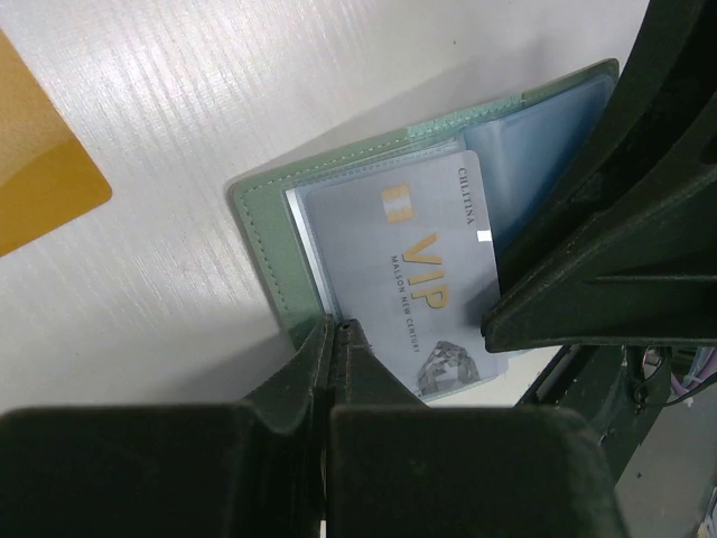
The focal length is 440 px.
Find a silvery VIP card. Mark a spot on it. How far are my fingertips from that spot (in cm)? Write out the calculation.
Where the fingertips would meet: pixel (342, 329), depth: about 14.9 cm
Silvery VIP card: pixel (404, 246), depth: about 14.0 cm
Ahead = object depth - fingertip depth = 14.0 - 14.9 = -0.9 cm
Right of the fingertips: about 2.0 cm
Down from the fingertips: about -2.8 cm
Total distance = sqrt(ahead^2 + right^2 + down^2) = sqrt((-0.9)^2 + 2.0^2 + (-2.8)^2) = 3.6 cm
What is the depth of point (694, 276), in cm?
12.7
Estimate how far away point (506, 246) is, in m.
0.152
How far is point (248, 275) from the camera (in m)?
0.135
